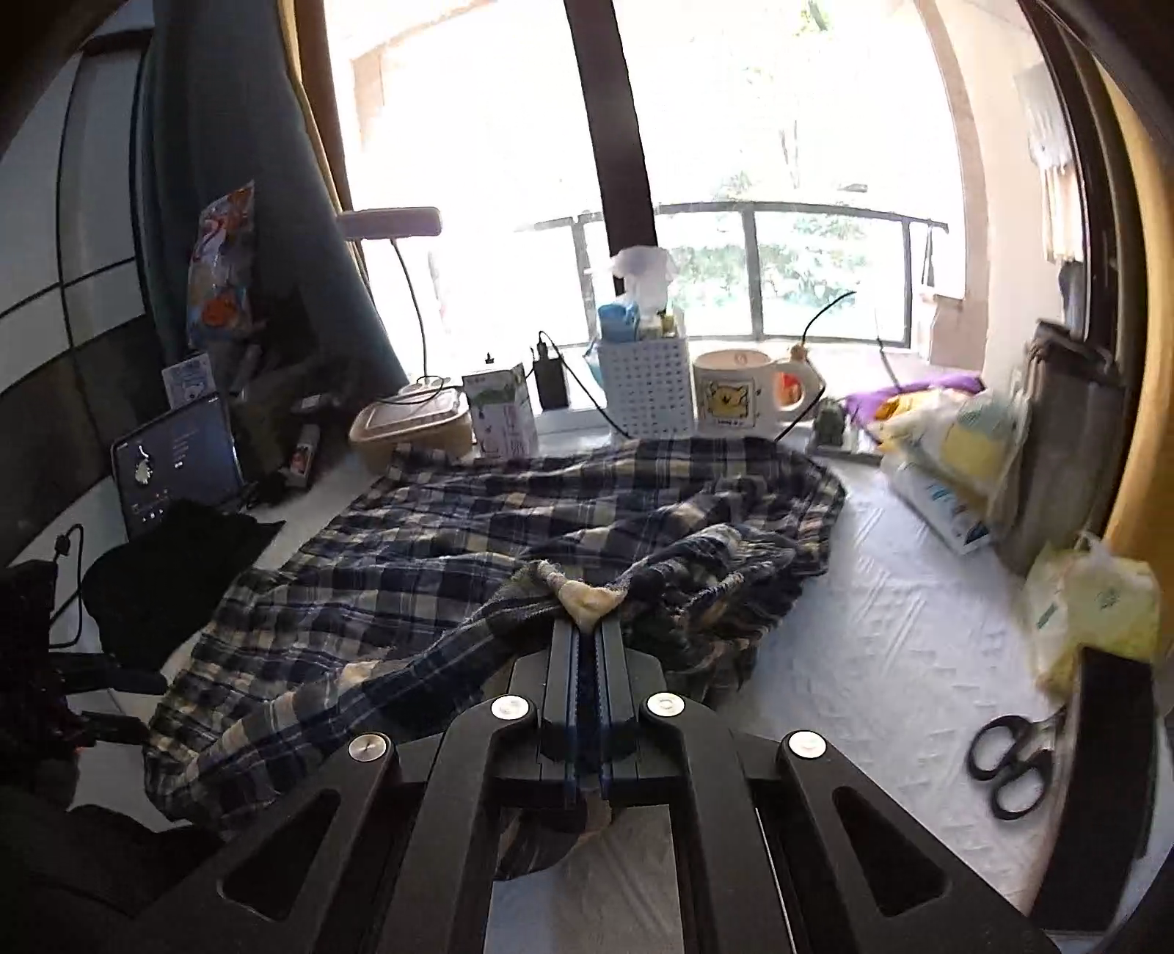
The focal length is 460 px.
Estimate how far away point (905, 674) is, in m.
0.186
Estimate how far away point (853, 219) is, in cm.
144.5
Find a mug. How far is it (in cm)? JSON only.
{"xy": [748, 392], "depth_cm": 43.4}
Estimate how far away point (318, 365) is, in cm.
61.1
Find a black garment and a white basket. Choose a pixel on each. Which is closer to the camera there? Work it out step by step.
Black garment: pixel (193, 551), depth ~ 39.2 cm
White basket: pixel (646, 376), depth ~ 45.2 cm
Depths: 39.2 < 45.2
Closer: black garment
